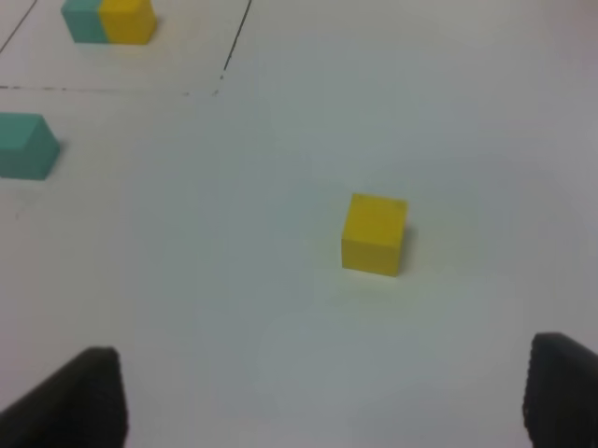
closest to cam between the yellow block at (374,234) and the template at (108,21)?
the yellow block
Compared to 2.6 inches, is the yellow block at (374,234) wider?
no
